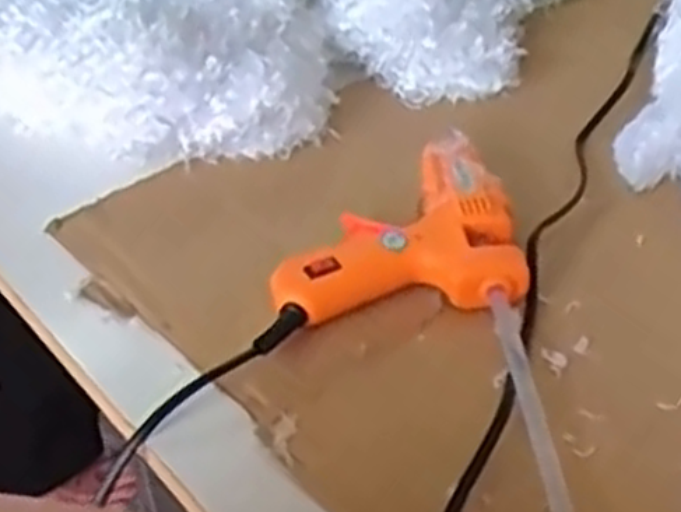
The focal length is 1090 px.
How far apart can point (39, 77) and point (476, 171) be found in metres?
0.268

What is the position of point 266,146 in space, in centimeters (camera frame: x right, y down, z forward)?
(-4.1, -6.1, 60.6)

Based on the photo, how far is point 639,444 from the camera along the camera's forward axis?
16.58 inches

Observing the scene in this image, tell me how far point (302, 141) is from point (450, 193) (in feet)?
0.406

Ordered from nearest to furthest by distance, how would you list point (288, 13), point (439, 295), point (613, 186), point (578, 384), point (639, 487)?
point (639, 487) → point (578, 384) → point (439, 295) → point (613, 186) → point (288, 13)

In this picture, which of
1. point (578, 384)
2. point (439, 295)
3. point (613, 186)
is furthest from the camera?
point (613, 186)

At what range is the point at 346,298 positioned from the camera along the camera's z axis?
1.615 ft

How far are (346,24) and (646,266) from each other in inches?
10.32

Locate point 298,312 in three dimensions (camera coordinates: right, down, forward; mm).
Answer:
(-18, 25, 484)

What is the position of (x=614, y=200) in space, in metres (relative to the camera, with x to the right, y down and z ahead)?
(0.141, -0.029, 0.554)

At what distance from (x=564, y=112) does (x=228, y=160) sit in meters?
0.196

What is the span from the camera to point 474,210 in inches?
20.07

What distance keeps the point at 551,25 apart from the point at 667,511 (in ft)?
1.350

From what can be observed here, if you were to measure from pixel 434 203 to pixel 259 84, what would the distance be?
5.16 inches

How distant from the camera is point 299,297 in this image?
486mm

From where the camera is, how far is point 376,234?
1.679 ft

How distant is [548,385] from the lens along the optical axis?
0.447m

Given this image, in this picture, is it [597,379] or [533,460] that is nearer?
[533,460]

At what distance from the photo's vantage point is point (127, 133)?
23.17 inches

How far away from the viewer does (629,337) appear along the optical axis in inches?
18.32

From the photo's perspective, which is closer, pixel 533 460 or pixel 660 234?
pixel 533 460

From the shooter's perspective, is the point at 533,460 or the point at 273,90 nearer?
the point at 533,460

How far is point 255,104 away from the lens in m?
0.594
